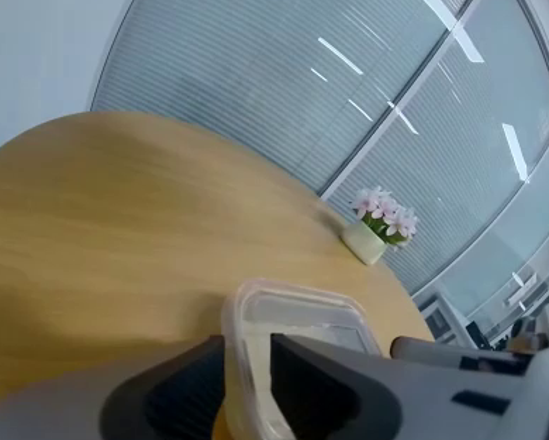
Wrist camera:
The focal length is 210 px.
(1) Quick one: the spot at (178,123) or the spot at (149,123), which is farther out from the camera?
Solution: Looks like the spot at (178,123).
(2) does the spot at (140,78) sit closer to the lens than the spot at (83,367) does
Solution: No
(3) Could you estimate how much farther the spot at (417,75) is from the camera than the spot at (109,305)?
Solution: Around 59.3 centimetres, I think.
